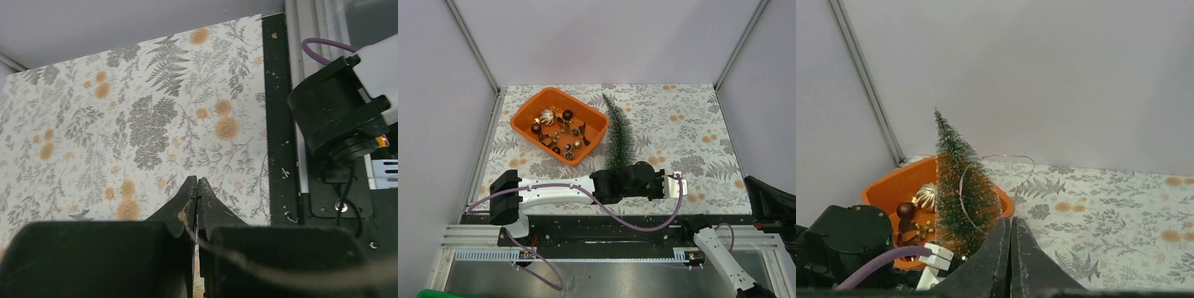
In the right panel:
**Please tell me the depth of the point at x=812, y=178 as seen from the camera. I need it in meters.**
Looks like 1.062 m.

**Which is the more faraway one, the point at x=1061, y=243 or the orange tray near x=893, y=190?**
The farther one is the orange tray near x=893, y=190.

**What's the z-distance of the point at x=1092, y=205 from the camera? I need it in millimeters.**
About 896 mm.

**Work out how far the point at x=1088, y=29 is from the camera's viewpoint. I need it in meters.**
0.844 m.

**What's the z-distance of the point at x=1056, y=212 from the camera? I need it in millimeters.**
The camera is 904 mm from the point at x=1056, y=212.

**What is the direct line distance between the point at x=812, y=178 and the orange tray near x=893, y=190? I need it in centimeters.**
Straight line: 24.8 cm.

